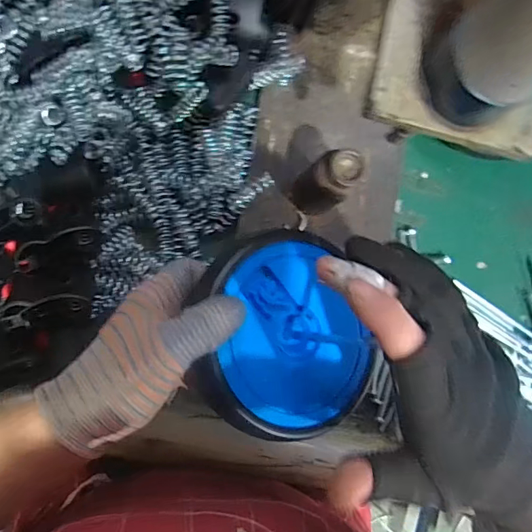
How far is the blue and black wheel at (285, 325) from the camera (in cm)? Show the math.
Opposite edges: (281, 229), (281, 441)
Physical size ~ 13.8 cm
Size in pixels = 441 - 229 = 212 px
Focal length ~ 450 px
Depth = focal length * physical size / size in pixels = 450 * 13.8 / 212 = 29.3 cm
